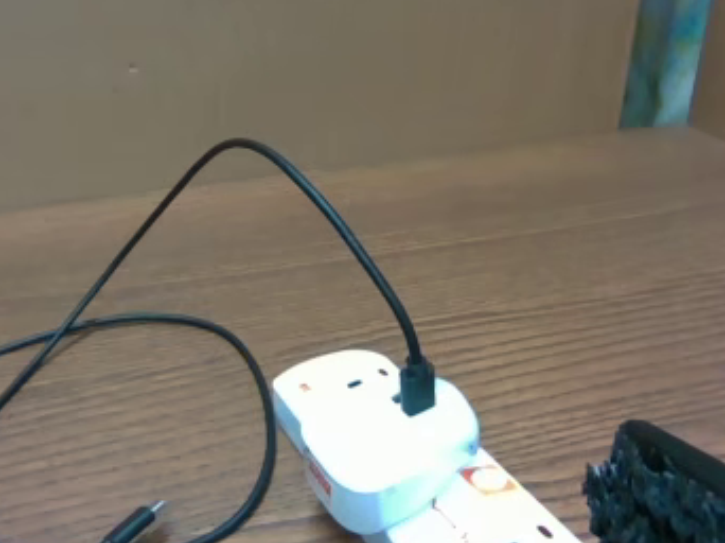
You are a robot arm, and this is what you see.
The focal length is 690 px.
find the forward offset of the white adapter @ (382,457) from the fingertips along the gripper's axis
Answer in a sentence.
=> Ignoring sideways offset, the white adapter @ (382,457) is ahead of the fingertips along the approach axis by 12.7 centimetres.
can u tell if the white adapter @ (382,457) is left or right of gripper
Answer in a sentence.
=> Compared with the jaws, the white adapter @ (382,457) is off to the right.
